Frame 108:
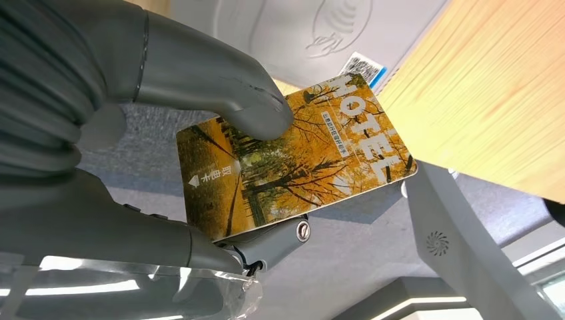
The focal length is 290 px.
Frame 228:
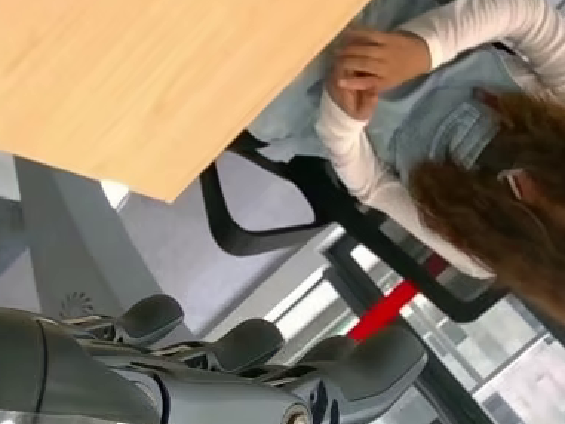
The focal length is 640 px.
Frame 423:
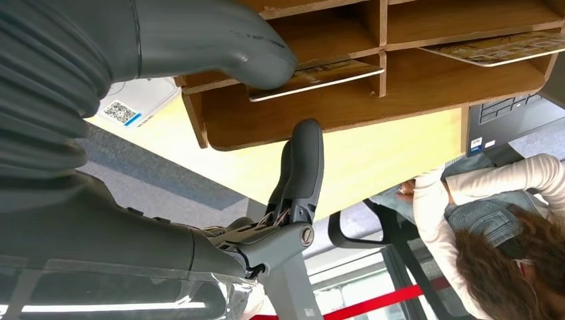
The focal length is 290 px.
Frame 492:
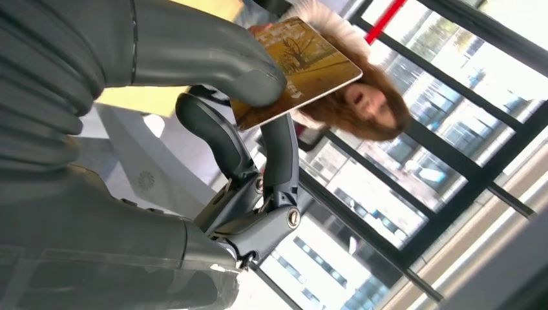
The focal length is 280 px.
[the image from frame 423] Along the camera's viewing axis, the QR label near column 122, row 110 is 255 millimeters out.
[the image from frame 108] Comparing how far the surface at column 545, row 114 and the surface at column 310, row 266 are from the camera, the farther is the surface at column 310, row 266.
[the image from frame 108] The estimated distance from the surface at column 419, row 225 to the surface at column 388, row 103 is 1150 millimeters.
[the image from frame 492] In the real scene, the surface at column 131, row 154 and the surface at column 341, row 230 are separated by 3128 millimeters, point to point.
